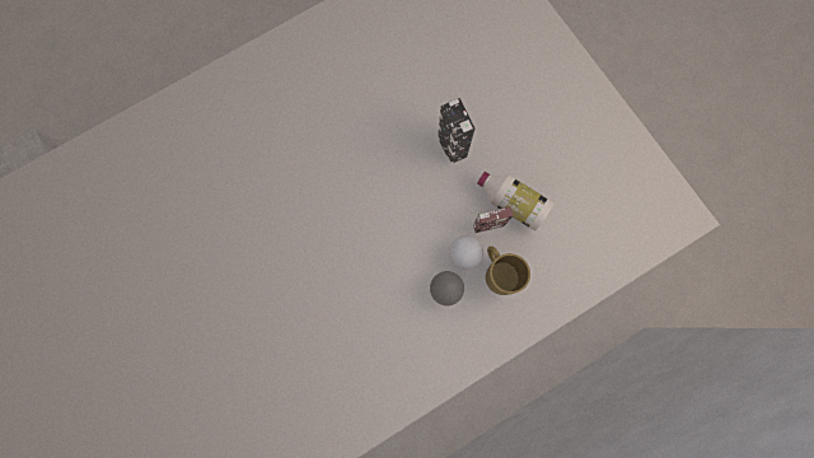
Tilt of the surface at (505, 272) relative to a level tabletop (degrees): 1 degree
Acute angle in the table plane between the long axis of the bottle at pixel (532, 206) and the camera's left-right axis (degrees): 34 degrees
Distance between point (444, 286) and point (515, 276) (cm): 15.9 centimetres
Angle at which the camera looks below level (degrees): 79 degrees
